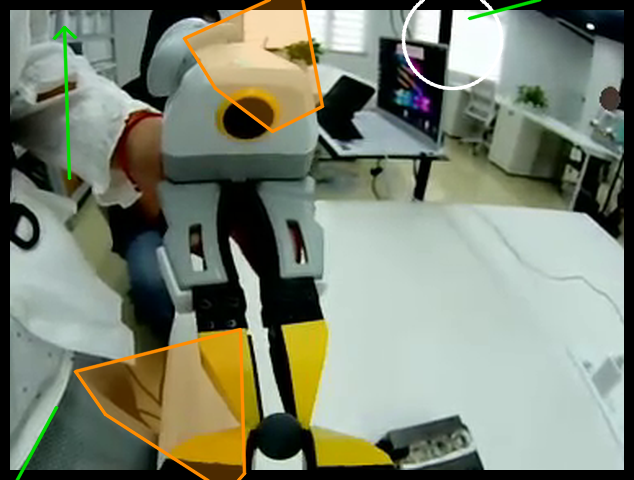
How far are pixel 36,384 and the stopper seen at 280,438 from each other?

17.6 cm

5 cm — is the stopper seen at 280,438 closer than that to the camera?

no

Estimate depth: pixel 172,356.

35.7 cm

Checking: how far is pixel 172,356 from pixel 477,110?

425.6 cm

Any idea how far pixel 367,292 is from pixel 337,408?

19.3 cm

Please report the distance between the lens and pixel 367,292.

49.0 cm

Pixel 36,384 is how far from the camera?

15.6 cm

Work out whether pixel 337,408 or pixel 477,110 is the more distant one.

pixel 477,110

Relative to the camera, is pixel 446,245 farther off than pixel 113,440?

yes

